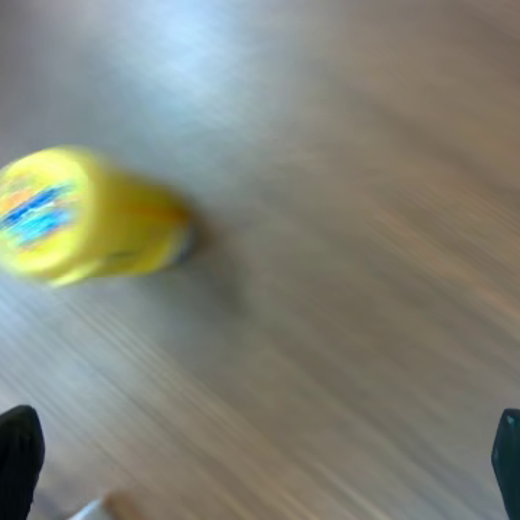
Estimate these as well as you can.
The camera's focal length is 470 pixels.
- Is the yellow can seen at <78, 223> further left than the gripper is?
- yes
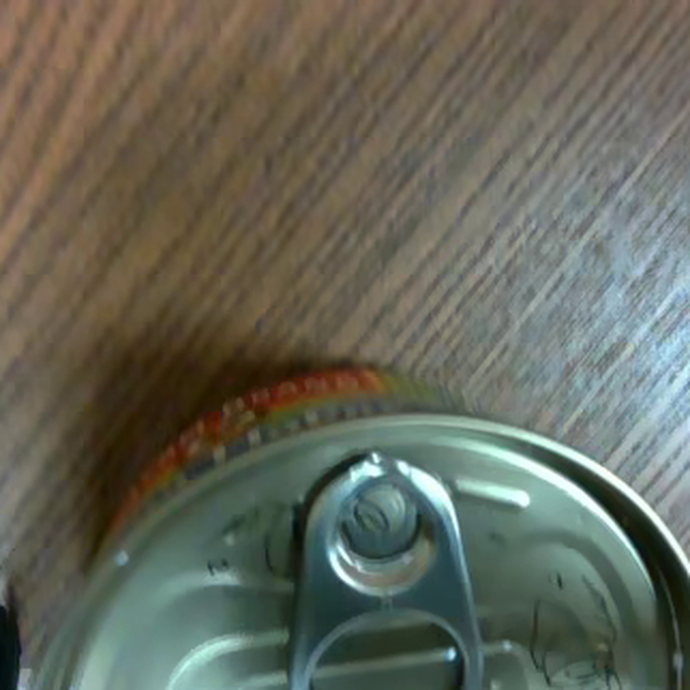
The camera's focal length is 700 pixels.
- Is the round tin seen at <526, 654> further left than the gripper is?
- no
